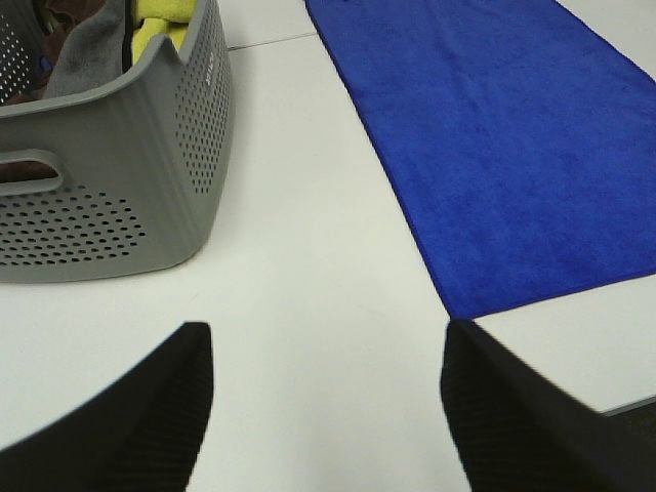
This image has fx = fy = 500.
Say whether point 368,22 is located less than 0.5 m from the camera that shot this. No
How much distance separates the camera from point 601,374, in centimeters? 36.7 cm
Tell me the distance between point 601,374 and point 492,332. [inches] 3.1 in
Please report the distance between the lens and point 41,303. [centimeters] 44.0 cm
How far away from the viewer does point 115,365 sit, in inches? 15.6 in
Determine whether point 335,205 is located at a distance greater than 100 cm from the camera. No
